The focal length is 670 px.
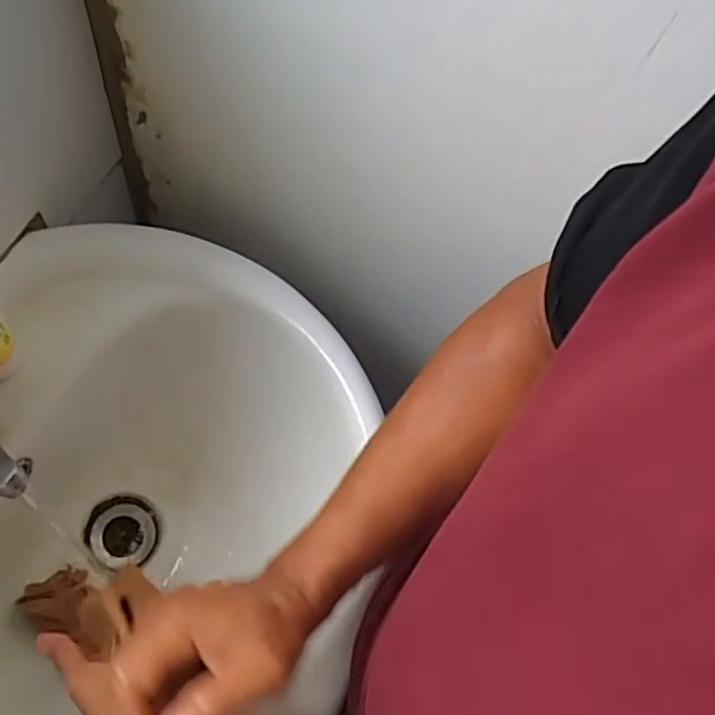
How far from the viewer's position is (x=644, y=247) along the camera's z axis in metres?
0.258

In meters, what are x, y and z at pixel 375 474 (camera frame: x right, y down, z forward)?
(0.007, 0.069, 0.392)

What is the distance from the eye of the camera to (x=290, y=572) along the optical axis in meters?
0.361

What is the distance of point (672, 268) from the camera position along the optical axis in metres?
0.241

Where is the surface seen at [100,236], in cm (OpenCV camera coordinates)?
(-22.0, -10.3, 54.2)

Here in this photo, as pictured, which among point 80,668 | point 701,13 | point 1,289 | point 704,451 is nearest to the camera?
point 704,451

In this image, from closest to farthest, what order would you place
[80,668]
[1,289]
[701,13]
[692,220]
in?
[692,220] → [701,13] → [80,668] → [1,289]

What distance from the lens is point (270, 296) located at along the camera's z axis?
53.8 centimetres

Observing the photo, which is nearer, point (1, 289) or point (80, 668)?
point (80, 668)

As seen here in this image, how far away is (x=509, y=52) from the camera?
39.7 centimetres

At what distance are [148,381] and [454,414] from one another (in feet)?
1.031

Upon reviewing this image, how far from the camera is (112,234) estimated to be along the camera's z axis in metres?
0.545

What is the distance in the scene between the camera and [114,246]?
543 mm

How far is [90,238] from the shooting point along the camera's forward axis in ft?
1.770

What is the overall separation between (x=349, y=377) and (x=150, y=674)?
0.274m

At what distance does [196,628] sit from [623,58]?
0.358 meters

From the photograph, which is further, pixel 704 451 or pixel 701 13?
pixel 701 13

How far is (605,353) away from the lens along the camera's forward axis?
26.0 cm

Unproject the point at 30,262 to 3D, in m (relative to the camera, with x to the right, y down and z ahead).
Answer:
(-0.274, -0.079, 0.523)

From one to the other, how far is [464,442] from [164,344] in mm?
304

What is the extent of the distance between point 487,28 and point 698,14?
0.328 ft

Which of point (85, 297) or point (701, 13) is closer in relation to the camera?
point (701, 13)

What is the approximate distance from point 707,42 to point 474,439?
0.219 metres
